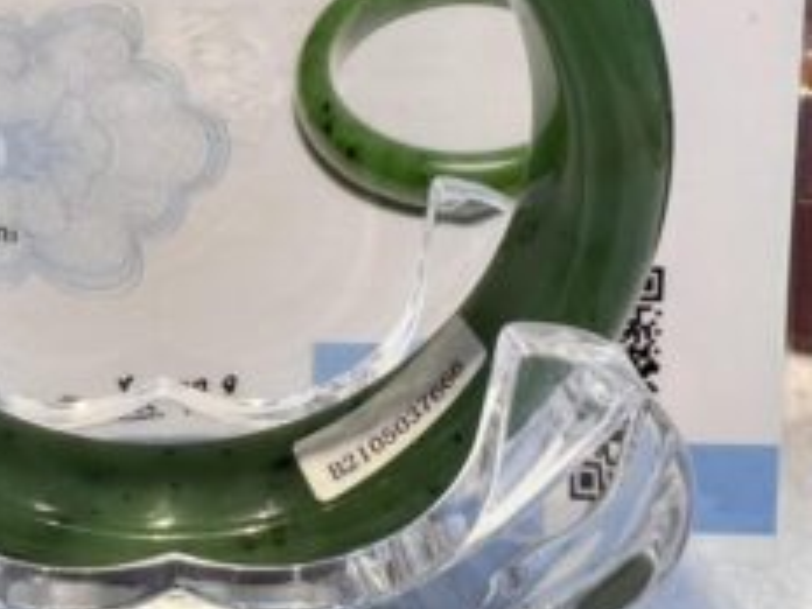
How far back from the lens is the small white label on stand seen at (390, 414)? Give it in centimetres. 22.4
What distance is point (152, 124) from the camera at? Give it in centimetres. 24.1
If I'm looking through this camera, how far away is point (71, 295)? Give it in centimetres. 24.4
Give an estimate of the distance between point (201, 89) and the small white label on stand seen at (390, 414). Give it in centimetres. 3.8
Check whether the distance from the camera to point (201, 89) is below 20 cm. No.
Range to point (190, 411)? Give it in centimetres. 23.9
